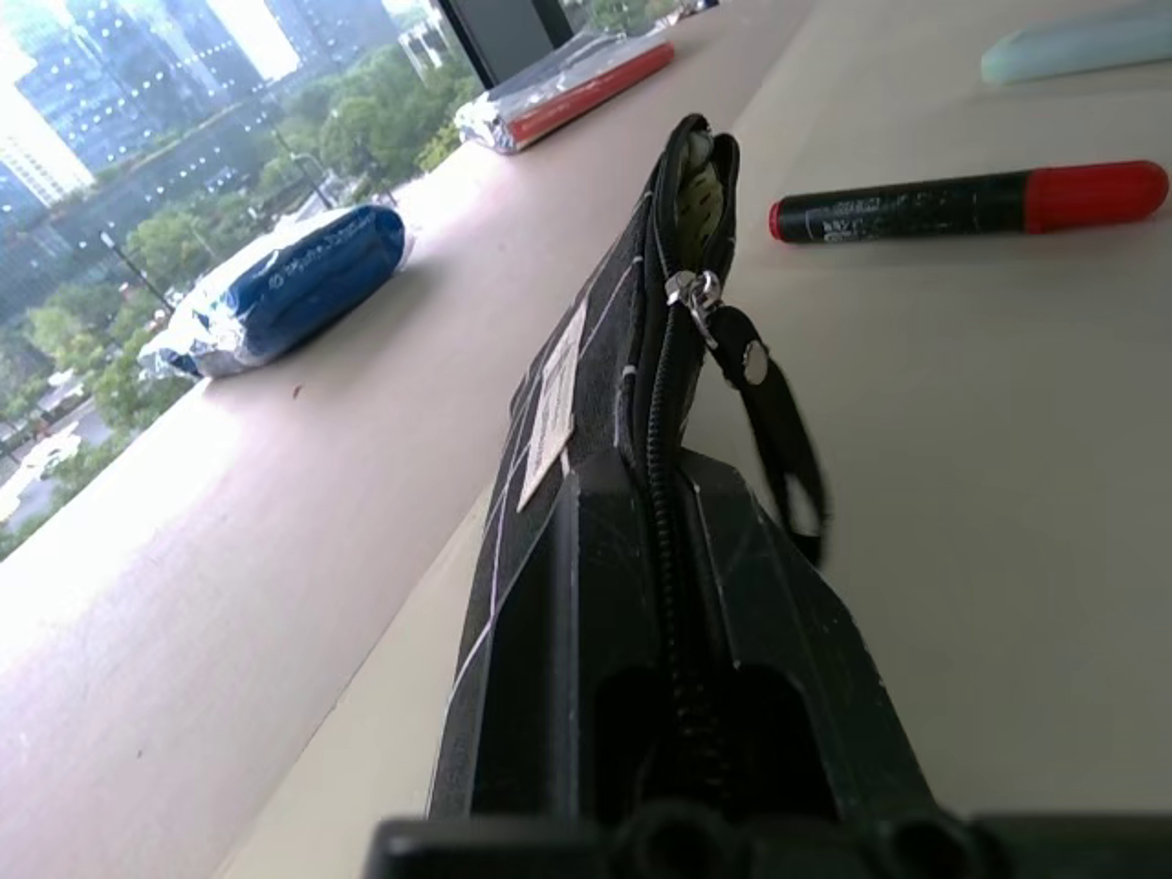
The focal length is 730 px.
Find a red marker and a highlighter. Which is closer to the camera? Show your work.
Red marker: at (967, 200), depth ≈ 21.9 cm
Highlighter: at (1079, 43), depth ≈ 27.0 cm
Depths: 21.9 < 27.0
Closer to the camera: red marker
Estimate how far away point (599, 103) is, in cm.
56.9
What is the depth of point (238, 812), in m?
0.191
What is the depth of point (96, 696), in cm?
26.4
